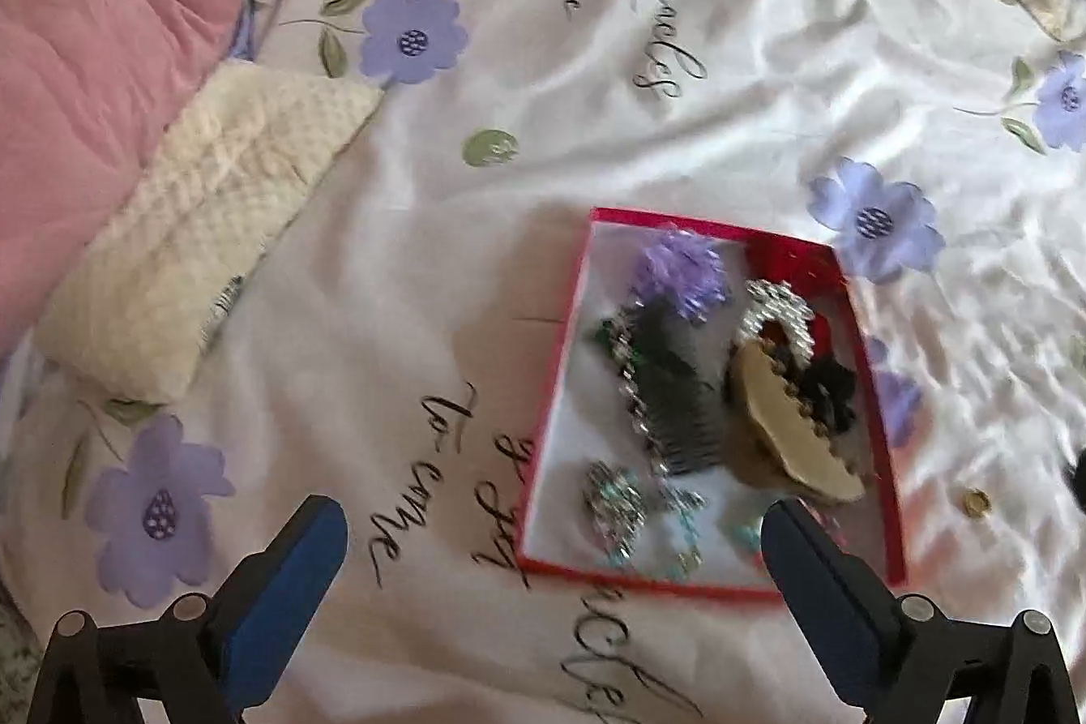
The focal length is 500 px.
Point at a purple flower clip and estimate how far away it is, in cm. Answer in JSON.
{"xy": [678, 265], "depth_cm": 34.9}
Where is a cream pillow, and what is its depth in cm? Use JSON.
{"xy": [138, 313], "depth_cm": 28.6}
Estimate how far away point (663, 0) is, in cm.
42.6
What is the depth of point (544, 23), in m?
0.467
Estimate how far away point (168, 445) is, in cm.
28.0
